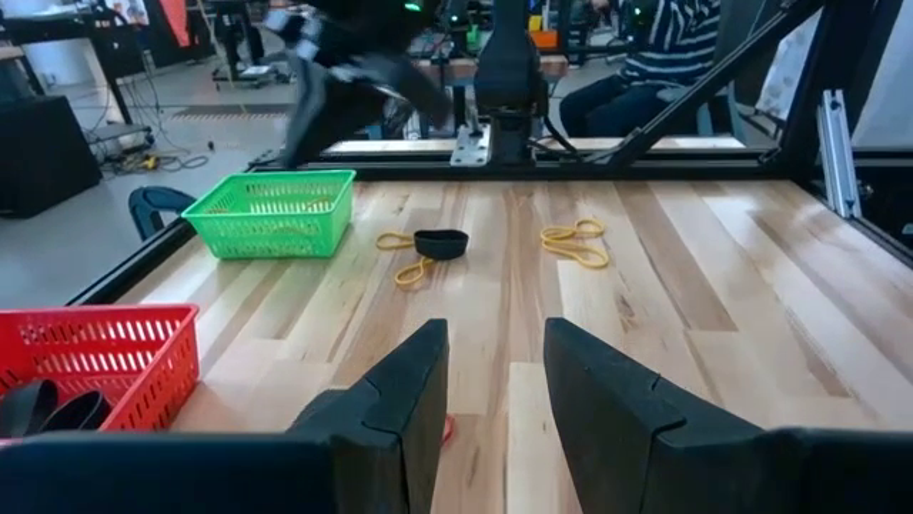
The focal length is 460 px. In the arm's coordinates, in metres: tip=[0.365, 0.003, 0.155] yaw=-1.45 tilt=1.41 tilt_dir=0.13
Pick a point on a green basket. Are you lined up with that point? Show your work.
Green basket: at (271, 214)
Where the gripper would land if it went straight down: below the picture
Error right in the picture ~ -0.195 m
Error up in the picture ~ 0.319 m
Picture right, in the arm's axes = (cos(yaw), sin(yaw)) = (cos(-1.45), sin(-1.45)) = (0.121, -0.993)
Picture up, in the arm's axes = (-sin(yaw), cos(yaw)) = (0.993, 0.121)
Move = error right * picture right + error up * picture up = -0.195 * (0.121, -0.993) + 0.319 * (0.993, 0.121) = (0.293, 0.232) m
Target = tip + move = (0.365, 0.003) + (0.293, 0.232) = (0.658, 0.235) m
Distance to move = sqrt(0.293**2 + 0.232**2) = 0.374 m
Lined up (within 0.02 m)? 0.374 >= 0.02, so no
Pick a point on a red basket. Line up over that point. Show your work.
Red basket: at (116, 350)
Where the gripper would land if it went straight down: below the picture
Error right in the picture ~ -0.264 m
Error up in the picture ~ 0.169 m
Picture right, in the arm's axes = (cos(yaw), sin(yaw)) = (cos(-1.45), sin(-1.45)) = (0.121, -0.993)
Picture up, in the arm's axes = (-sin(yaw), cos(yaw)) = (0.993, 0.121)
Move = error right * picture right + error up * picture up = -0.264 * (0.121, -0.993) + 0.169 * (0.993, 0.121) = (0.136, 0.283) m
Target = tip + move = (0.365, 0.003) + (0.136, 0.283) = (0.501, 0.286) m
Distance to move = sqrt(0.136**2 + 0.283**2) = 0.314 m
Lined up to begin with (within 0.02 m)? 0.314 >= 0.02, so no
